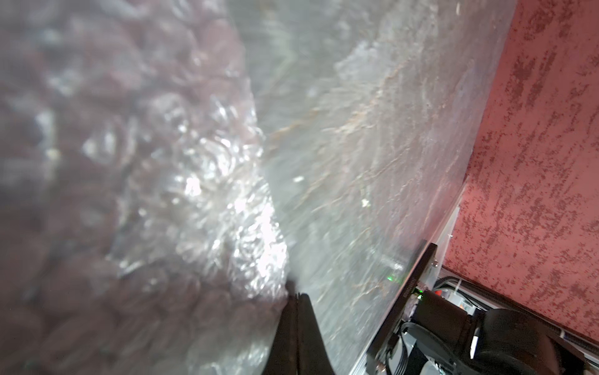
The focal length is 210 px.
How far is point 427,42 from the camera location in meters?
0.122

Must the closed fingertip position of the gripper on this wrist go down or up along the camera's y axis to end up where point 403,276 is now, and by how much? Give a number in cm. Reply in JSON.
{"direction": "down", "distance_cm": 5.8}

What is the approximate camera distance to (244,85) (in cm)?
5.2

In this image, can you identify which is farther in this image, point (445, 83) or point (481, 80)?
point (481, 80)

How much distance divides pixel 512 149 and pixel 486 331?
13.02 inches

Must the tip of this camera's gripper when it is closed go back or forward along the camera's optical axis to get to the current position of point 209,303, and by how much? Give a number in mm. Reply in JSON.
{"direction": "back", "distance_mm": 32}

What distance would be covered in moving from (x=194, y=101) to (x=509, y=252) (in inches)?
26.23

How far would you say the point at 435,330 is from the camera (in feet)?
0.807

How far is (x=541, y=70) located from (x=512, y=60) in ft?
0.133

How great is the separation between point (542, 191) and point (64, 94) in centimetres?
59.9

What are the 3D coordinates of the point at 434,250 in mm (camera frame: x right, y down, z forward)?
(214, 96, 328)

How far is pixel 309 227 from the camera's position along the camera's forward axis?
3.56 inches

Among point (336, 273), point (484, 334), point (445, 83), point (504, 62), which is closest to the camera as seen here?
point (336, 273)

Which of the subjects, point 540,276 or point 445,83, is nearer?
point 445,83

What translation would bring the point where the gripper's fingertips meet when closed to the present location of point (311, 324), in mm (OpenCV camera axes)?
(5, -4, -20)

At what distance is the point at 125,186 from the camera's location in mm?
41

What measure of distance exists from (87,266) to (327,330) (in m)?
0.136

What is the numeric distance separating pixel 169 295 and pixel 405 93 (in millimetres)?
138

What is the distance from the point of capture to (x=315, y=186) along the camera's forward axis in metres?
0.085

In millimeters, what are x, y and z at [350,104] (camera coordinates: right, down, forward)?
(22, -31, 86)

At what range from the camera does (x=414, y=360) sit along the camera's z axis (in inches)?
11.08

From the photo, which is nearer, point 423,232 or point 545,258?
point 423,232

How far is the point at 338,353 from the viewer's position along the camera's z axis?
0.167 metres

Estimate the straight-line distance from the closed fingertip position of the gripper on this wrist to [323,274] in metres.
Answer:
0.022

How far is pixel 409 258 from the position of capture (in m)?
0.263

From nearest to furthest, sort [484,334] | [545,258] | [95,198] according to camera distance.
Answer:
[95,198]
[484,334]
[545,258]

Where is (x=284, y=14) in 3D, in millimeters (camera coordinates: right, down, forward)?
(-3, -42, 55)
